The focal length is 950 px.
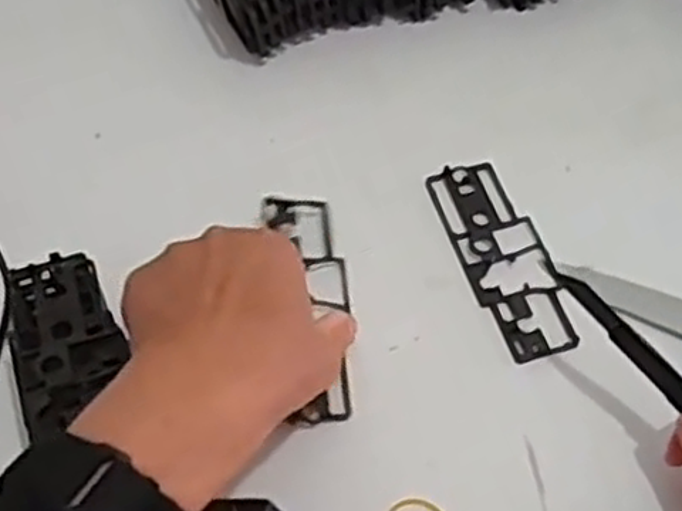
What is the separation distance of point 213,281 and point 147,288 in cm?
2.8

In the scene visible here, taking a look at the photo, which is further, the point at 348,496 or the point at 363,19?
the point at 363,19

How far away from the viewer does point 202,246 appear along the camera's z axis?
1.293 ft

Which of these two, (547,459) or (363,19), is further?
(363,19)

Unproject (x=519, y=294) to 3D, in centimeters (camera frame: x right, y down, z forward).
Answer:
(9.2, 2.0, 47.1)

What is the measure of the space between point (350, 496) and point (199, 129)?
0.748 feet

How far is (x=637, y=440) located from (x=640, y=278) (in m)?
0.092

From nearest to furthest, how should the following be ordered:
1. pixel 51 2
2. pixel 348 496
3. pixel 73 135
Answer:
pixel 348 496
pixel 73 135
pixel 51 2

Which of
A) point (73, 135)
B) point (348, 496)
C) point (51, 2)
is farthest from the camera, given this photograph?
point (51, 2)

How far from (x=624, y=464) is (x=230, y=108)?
0.958ft

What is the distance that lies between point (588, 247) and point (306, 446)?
18.2 centimetres

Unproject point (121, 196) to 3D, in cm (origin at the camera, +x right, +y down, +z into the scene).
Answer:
(-11.0, -3.0, 50.8)

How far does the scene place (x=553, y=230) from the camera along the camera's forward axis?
495 millimetres

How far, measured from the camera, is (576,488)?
1.363 feet

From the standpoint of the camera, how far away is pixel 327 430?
0.433 m

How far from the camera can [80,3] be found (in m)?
0.609

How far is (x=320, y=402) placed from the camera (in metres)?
0.436

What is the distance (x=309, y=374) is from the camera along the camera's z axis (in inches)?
15.09

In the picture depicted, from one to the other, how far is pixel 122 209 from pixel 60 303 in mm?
76

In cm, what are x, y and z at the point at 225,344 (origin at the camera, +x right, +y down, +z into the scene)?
(-4.1, 3.3, 35.4)

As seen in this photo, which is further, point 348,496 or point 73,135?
point 73,135

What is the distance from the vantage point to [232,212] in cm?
48.5

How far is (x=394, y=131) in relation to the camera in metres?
0.541
